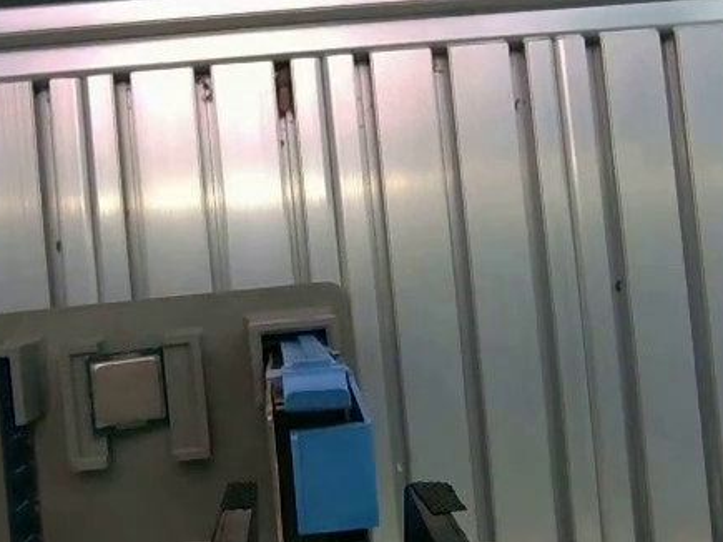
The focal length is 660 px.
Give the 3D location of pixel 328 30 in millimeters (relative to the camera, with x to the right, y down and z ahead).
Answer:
(-17, -120, 328)

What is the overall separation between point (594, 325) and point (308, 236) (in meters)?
0.152

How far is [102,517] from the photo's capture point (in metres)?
0.302

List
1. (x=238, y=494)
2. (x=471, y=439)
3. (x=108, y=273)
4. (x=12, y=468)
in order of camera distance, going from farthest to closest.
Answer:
(x=471, y=439)
(x=108, y=273)
(x=12, y=468)
(x=238, y=494)

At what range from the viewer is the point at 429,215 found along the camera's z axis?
33.6 centimetres

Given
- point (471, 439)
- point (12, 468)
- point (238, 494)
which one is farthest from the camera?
point (471, 439)

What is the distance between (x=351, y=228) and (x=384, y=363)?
0.069 m

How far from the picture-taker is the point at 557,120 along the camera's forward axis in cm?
34.6

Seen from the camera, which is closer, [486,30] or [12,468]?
[12,468]

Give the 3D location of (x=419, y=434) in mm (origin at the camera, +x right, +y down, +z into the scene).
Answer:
(28, 81, 333)

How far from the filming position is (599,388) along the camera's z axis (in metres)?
0.347

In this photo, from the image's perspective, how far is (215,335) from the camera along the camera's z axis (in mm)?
309

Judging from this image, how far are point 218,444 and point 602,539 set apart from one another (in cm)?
19.8

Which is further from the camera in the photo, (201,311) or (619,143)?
(619,143)

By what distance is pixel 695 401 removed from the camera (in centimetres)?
35.3

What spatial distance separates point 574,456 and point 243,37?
0.876 feet

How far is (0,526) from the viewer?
295 mm

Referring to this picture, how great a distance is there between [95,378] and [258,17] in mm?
192

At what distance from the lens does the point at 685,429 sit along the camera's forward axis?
352mm

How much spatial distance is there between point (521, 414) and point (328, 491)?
196 mm

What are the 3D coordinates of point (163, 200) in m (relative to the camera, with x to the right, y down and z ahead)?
(-0.097, -0.035, 0.317)

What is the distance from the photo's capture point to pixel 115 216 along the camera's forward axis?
1.026 ft

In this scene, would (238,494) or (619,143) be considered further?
(619,143)
